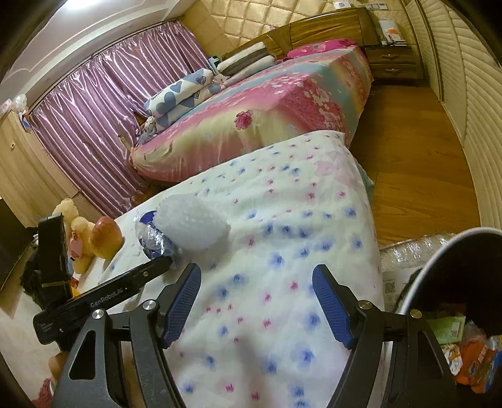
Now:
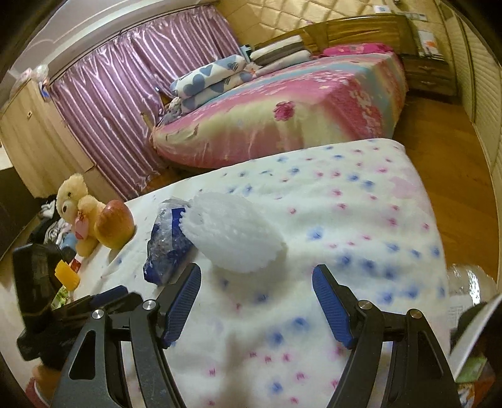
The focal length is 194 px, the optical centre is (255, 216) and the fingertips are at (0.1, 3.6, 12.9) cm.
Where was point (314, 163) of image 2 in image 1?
[256, 162]
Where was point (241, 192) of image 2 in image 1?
[202, 194]
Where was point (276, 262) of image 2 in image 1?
[222, 238]
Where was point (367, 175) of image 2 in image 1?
[296, 163]
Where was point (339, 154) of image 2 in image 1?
[277, 151]
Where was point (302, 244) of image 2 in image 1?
[241, 223]
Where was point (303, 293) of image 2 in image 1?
[240, 257]
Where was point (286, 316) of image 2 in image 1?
[228, 275]
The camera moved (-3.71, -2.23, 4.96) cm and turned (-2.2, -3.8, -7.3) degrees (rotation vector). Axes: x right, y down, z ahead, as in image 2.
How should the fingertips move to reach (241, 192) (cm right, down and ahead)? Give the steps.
In image 1: (202, 194)
Lens distortion: too large to triangulate
Depth ~ 22.4 cm
Right of the camera = (x - centre x) * depth / focal length = (241 - 255) * 22.4 / 194 = -1.6 cm
Down from the camera = (y - centre y) * depth / focal length = (192 - 216) * 22.4 / 194 = -2.8 cm
Offset = (right, down, depth) - fingertips = (-1.6, -2.8, 22.4) - (0.1, 3.6, 12.9) = (-1.7, -6.4, 9.5) cm
Is that point where the fingertips would close? no
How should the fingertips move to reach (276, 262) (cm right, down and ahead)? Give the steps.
In image 1: (222, 238)
Lens distortion: small
With the camera's turn undone = (222, 238) rotated by (2.2, 3.8, 7.3) degrees = (233, 227)
Shift in x = 233 - 276 = -43 px
Pixels from centre = 233 - 255 = -22 px
Depth = (focal length * move right - pixels from centre * move ahead) / shift = (194 * (-3.71) - (-22) * 4.96) / (-43) = (-719.74 - (-109.12)) / (-43) = -610.62 / (-43) = 14.2 cm
Right of the camera = (x - centre x) * depth / focal length = (276 - 255) * 14.2 / 194 = 1.5 cm
Down from the camera = (y - centre y) * depth / focal length = (262 - 216) * 14.2 / 194 = 3.4 cm
Offset = (right, down, depth) - fingertips = (1.5, 3.4, 14.2) - (0.1, 3.6, 12.9) = (1.4, -0.2, 1.3) cm
Is that point where the fingertips would close? maybe
